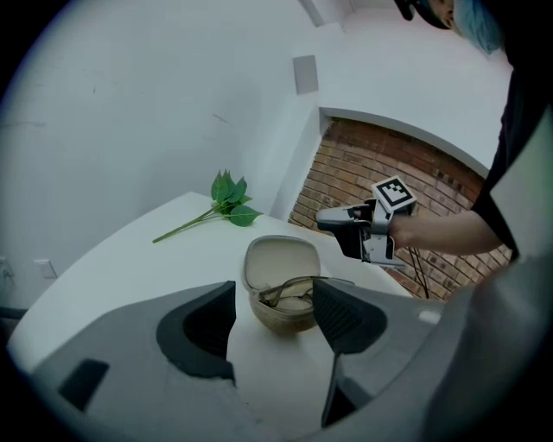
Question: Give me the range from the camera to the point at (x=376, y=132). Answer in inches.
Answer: 22.2 in

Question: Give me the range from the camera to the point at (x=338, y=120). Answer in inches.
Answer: 26.9 in

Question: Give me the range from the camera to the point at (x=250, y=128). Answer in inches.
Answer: 21.3 in

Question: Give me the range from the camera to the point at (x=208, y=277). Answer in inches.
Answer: 6.3 in

